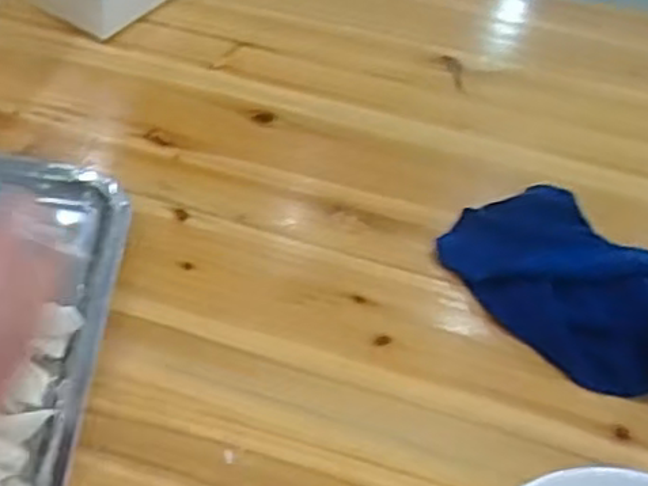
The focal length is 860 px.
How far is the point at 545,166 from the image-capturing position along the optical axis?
2.225ft

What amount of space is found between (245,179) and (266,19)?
200mm

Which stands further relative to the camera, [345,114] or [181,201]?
[345,114]

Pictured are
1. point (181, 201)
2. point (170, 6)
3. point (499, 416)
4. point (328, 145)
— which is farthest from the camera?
point (170, 6)

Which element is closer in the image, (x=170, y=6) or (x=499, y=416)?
(x=499, y=416)

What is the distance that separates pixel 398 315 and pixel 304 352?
2.67 inches

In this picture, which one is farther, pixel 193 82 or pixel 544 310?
pixel 193 82

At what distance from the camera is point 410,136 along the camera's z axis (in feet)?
2.196

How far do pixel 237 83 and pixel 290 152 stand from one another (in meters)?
0.086

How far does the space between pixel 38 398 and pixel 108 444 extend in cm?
4.7

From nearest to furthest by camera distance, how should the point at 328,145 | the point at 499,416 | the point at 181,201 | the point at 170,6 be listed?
1. the point at 499,416
2. the point at 181,201
3. the point at 328,145
4. the point at 170,6

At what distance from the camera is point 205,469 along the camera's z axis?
18.22 inches

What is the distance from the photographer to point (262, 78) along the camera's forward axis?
2.262 ft

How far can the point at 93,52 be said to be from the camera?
0.678 m

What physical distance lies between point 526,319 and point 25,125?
1.219 ft

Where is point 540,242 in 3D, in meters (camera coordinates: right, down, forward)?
(0.137, -0.001, 0.584)

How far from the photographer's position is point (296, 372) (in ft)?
1.699

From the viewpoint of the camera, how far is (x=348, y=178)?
627mm

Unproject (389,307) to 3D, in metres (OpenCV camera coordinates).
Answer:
(0.040, 0.040, 0.558)

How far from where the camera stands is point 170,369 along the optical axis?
0.493 m

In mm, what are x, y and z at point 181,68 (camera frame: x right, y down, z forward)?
(-115, -141, 682)

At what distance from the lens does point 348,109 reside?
2.230ft

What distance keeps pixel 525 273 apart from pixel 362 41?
0.263 metres
